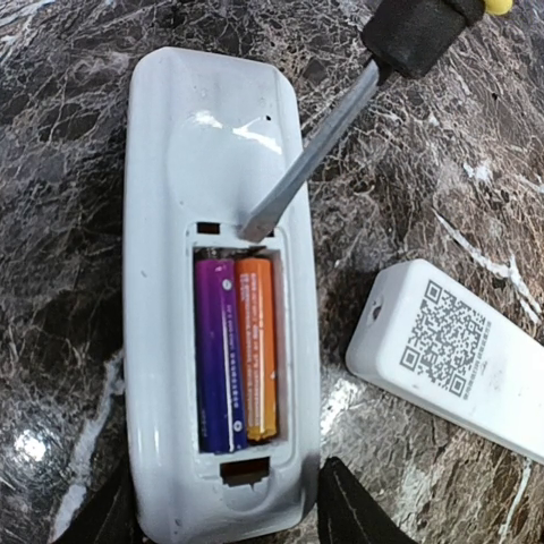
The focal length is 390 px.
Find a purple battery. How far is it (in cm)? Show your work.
Pixel: (222, 418)
Edge pixels: (212, 259), (224, 453)
Apparent size = sqrt((224 - 212)^2 + (453 - 259)^2) = 194 px
True size: about 4.3 cm
Distance from the camera = focal length * true size / apparent size = 390 * 4.3 / 194 = 8.6 cm
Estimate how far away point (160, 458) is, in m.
0.077
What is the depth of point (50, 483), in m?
0.092
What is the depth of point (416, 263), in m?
0.097
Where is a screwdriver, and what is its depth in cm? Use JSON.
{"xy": [408, 34], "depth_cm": 4.6}
